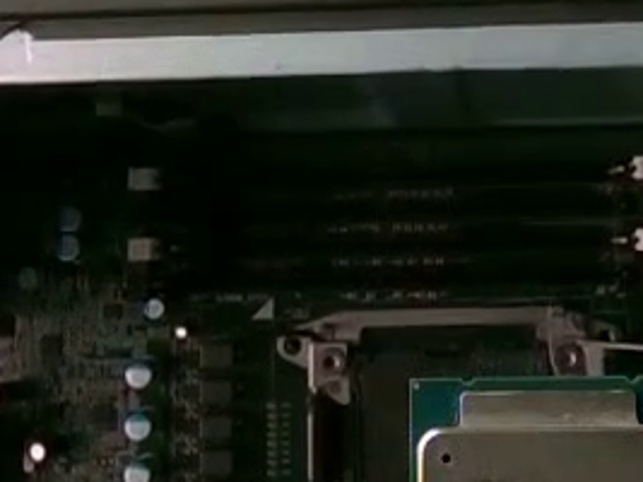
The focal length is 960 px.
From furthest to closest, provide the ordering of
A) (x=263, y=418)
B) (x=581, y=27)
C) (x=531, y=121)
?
1. (x=263, y=418)
2. (x=531, y=121)
3. (x=581, y=27)

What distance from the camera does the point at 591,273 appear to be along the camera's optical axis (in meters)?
0.279

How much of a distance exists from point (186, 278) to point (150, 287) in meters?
0.012

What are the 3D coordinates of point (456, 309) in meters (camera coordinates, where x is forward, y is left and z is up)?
(0.288, -0.041, -0.020)

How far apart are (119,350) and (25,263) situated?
4.0 cm

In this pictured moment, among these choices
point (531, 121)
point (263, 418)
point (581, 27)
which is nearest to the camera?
point (581, 27)

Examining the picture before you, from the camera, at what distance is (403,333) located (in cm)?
29.1

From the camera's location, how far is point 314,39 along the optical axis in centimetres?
14.5

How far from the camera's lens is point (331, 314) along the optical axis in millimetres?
296

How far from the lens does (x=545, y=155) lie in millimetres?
282

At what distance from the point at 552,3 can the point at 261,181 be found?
171 mm

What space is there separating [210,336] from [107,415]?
0.039m

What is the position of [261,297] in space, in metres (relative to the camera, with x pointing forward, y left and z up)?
(0.301, 0.017, -0.017)

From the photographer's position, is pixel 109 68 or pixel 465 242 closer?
pixel 109 68

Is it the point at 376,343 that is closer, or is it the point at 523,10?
the point at 523,10

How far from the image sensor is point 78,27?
15.2cm

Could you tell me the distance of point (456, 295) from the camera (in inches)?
11.37

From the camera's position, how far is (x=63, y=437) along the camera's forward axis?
31.1 cm

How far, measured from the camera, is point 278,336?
29.9 cm

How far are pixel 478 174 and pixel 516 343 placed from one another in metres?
0.052

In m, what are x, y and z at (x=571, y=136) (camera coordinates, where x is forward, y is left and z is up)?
(0.281, -0.075, 0.031)

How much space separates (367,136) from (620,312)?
3.67 inches
